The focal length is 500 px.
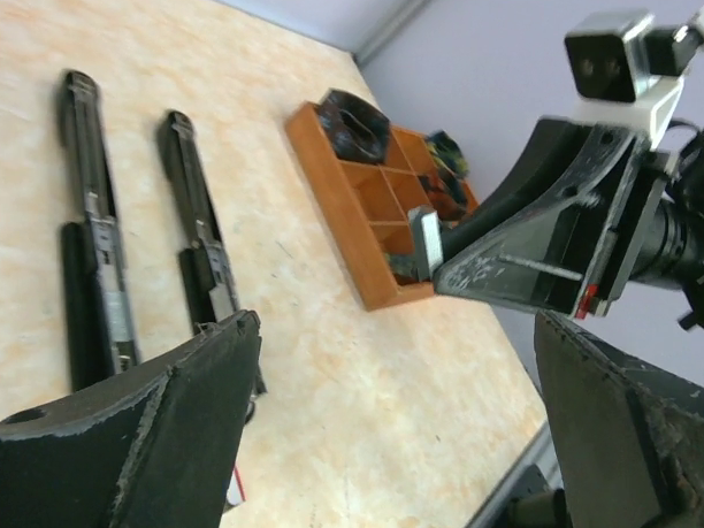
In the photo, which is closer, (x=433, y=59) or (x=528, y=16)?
(x=528, y=16)

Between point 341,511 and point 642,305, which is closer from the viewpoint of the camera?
point 341,511

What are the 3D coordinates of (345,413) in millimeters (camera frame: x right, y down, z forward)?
(-5, 139, 465)

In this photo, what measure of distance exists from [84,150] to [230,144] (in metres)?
0.181

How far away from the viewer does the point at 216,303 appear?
1.318 ft

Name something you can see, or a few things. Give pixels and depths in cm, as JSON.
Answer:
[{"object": "table", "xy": [360, 390], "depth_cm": 49.4}]

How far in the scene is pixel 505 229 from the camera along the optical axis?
0.230 metres

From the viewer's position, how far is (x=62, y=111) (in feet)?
1.318

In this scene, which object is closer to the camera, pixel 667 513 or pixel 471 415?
pixel 667 513

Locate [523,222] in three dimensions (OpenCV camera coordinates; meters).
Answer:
(0.082, -0.020, 0.229)

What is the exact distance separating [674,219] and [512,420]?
18.29 inches

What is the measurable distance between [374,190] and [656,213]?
0.419 metres

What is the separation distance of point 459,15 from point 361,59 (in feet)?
0.669

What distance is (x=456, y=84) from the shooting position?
0.856m

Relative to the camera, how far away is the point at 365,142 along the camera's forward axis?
25.36 inches

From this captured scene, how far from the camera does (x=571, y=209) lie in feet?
0.785

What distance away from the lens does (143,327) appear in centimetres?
37.5

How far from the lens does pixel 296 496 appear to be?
0.390 m
